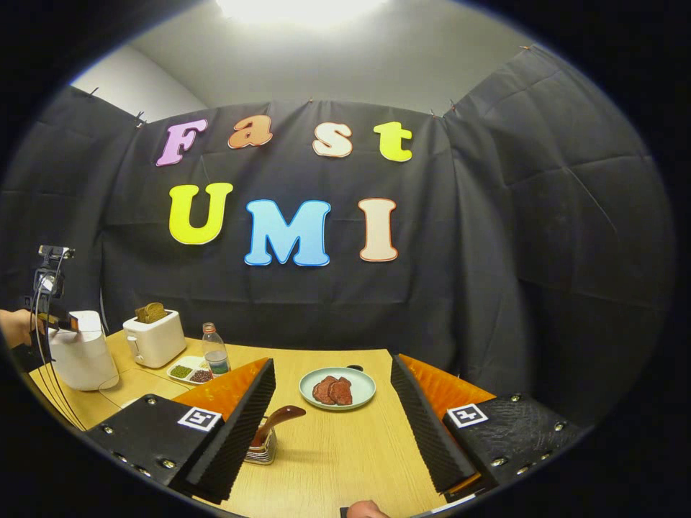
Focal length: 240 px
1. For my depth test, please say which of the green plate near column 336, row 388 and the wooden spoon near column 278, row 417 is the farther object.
the green plate
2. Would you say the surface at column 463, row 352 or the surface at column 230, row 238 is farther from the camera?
the surface at column 230, row 238
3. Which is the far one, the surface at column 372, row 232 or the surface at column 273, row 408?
the surface at column 372, row 232
